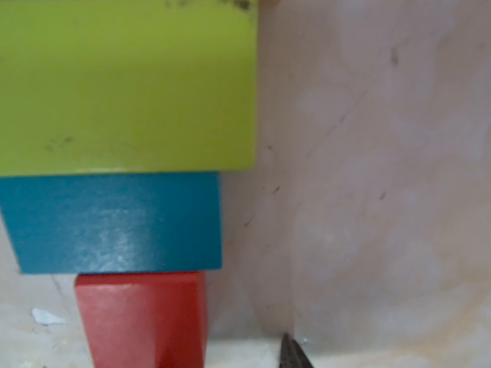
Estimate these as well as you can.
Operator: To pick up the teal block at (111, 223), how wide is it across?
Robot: 23 mm
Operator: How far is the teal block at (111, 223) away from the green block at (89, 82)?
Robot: 27 mm
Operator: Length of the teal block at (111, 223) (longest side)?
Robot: 49 mm
